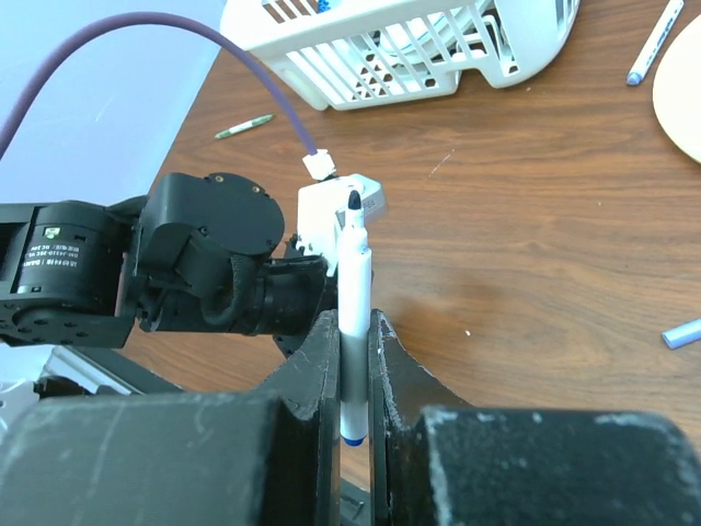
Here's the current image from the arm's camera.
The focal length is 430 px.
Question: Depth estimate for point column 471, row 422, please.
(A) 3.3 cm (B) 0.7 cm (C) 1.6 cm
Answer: A

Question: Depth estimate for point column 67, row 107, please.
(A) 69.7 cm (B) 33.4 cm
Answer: A

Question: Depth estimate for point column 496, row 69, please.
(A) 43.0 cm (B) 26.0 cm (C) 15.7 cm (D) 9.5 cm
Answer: A

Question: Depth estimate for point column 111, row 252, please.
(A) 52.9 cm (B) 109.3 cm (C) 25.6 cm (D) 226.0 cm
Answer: C

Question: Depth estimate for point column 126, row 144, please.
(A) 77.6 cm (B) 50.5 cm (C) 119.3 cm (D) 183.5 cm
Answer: A

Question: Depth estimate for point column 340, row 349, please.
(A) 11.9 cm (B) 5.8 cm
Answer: A

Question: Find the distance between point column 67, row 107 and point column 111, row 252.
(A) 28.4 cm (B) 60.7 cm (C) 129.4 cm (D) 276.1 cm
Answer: B

